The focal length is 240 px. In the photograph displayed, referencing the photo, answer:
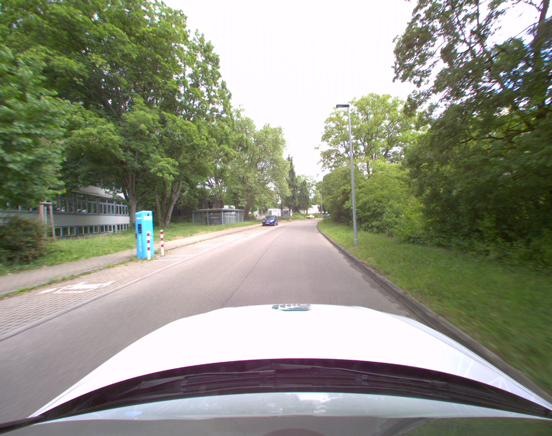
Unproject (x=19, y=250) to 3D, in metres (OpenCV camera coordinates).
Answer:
(-7.93, 0.99, 7.87)

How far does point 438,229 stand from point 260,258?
6773 millimetres

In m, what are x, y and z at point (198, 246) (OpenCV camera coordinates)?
(-4.00, 1.45, 12.65)

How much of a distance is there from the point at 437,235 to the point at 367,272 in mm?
4826

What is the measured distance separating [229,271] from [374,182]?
12.4 metres

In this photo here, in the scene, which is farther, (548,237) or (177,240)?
(177,240)

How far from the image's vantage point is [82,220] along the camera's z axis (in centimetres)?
3031

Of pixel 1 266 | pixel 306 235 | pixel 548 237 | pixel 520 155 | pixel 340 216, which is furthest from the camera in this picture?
pixel 340 216

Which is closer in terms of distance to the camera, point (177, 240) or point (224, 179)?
point (177, 240)

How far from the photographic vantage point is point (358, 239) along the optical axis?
11323 millimetres

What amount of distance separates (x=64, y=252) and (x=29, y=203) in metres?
3.20

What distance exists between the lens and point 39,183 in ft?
22.3

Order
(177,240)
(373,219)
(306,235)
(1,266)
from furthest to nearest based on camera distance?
(306,235) > (177,240) > (373,219) > (1,266)

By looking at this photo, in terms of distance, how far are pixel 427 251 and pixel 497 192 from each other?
105 inches

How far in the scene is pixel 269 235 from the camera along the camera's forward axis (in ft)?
59.8

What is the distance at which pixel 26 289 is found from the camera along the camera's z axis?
5.46m

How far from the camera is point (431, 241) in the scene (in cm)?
908

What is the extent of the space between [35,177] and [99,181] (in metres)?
15.1

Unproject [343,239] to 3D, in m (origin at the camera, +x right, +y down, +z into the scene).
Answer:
(3.48, 1.09, 12.06)

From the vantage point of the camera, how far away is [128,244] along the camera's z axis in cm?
1231

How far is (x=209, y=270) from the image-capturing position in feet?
22.8

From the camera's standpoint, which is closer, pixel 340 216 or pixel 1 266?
pixel 1 266

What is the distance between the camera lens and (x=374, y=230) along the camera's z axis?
13.7 metres
